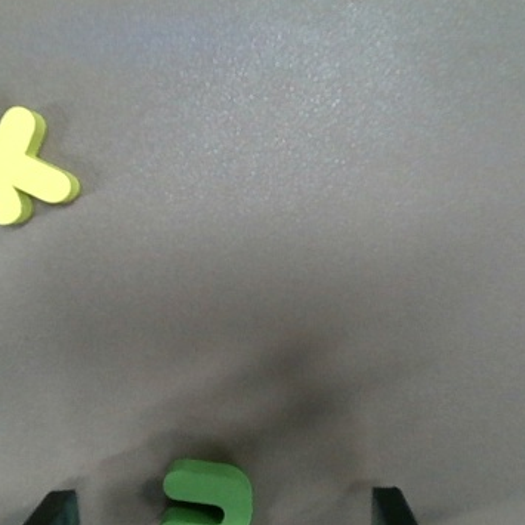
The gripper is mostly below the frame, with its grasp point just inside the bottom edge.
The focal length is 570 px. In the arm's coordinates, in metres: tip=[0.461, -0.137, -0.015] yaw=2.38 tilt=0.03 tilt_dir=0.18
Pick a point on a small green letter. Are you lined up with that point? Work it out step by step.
Small green letter: at (206, 507)
Where the gripper would land: (225, 505)
Gap right in the image: about -0.005 m
Gap up in the image: about 0.002 m
Image right, in the arm's axes = (cos(yaw), sin(yaw)) = (cos(2.38), sin(2.38)) = (-0.724, 0.690)
Image up, in the arm's axes = (-sin(yaw), cos(yaw)) = (-0.690, -0.724)
Move = gap right * image right + gap up * image up = -0.005 * (-0.724, 0.690) + 0.002 * (-0.690, -0.724) = (0.002, -0.005) m
Goal = tip + move = (0.461, -0.137) + (0.002, -0.005) = (0.463, -0.142) m
Length of the move = sqrt(0.002^2 + (-0.005)^2) = 0.005 m
Lined up (within 0.02 m)? 0.005 < 0.02, so yes
